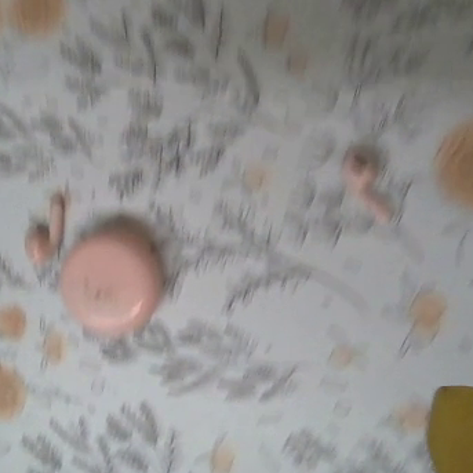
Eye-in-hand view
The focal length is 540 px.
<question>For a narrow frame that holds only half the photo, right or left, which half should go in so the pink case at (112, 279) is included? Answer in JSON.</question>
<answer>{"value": "left"}</answer>
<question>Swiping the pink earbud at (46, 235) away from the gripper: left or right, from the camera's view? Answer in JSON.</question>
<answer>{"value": "left"}</answer>
